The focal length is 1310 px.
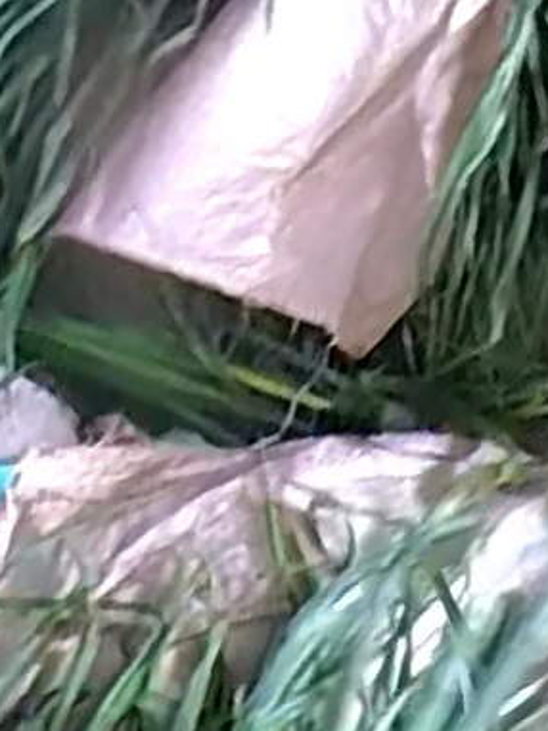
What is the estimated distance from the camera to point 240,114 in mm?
993

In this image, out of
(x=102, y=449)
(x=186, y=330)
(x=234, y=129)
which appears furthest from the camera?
(x=186, y=330)

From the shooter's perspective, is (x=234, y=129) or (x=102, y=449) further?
(x=234, y=129)

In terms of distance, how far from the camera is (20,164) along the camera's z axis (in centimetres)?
105.5

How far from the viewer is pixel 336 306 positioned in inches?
41.28

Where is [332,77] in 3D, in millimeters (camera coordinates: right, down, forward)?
(45, -217, 1006)

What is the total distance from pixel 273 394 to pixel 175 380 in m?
0.082

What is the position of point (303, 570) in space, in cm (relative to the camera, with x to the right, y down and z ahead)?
(1.5, 10.3, 65.5)

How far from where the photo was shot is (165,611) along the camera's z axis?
2.124ft

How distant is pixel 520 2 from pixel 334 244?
0.772 ft

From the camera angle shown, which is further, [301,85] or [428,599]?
[301,85]

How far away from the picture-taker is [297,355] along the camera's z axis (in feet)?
3.513

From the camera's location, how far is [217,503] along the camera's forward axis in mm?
745

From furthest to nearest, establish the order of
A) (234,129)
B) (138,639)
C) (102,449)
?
(234,129), (102,449), (138,639)

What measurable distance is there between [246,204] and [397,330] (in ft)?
0.492

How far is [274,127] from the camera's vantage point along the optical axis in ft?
3.287

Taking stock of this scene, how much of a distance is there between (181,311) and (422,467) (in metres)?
0.321

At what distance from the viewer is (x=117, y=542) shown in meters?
0.721

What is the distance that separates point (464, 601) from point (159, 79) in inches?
19.37

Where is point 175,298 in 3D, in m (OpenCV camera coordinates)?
(-0.079, -0.054, 1.090)

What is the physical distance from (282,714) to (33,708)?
0.111 metres

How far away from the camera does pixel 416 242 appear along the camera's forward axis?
3.346ft
